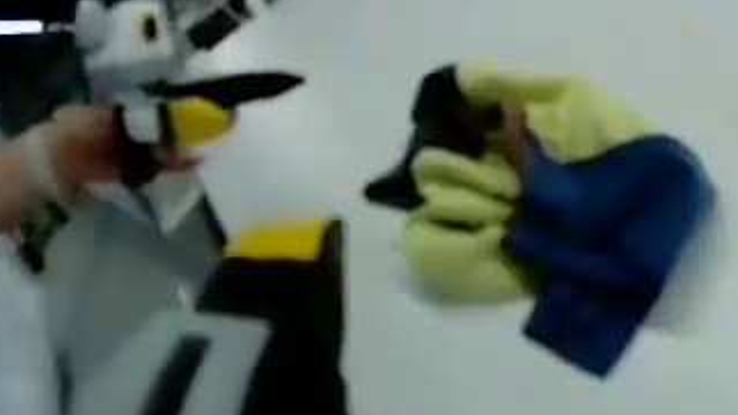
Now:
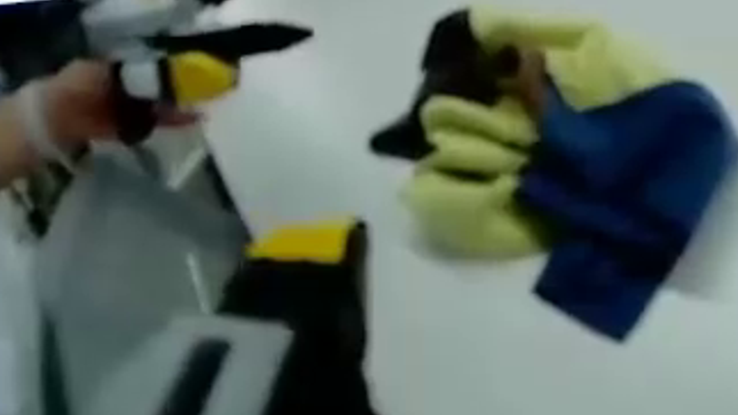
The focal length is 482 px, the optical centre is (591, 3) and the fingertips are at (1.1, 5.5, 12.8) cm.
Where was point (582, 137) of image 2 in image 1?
[564, 189]
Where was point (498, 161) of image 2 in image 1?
[485, 212]
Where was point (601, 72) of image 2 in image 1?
[581, 126]
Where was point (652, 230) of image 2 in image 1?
[629, 274]
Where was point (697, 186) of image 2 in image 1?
[672, 233]
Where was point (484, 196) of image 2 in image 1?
[473, 244]
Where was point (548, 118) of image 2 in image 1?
[531, 171]
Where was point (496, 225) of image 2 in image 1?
[484, 271]
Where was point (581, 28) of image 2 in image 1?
[562, 82]
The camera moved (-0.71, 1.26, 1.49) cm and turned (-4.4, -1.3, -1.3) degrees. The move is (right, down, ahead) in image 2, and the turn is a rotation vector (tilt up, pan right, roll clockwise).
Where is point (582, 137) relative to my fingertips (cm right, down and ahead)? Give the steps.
In image 1: (564, 189)
Lens distortion: too large to triangulate
Depth by eye ~ 23.4 cm
Right of the camera ~ -0.5 cm
Down from the camera ~ 6.7 cm
From the fingertips = (right, down, depth) - fingertips = (-0.5, 6.7, 23.4) - (1.1, 5.5, 12.8) = (-1.6, 1.2, 10.6) cm
Would the fingertips close on that exact spot? no
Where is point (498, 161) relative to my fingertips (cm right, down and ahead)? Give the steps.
In image 1: (485, 212)
Lens distortion: too large to triangulate
Depth by eye ~ 25.6 cm
Right of the camera ~ -5.2 cm
Down from the camera ~ 8.8 cm
From the fingertips = (right, down, depth) - fingertips = (-5.2, 8.8, 25.6) - (1.1, 5.5, 12.8) = (-6.3, 3.3, 12.8) cm
Would the fingertips close on that exact spot? no
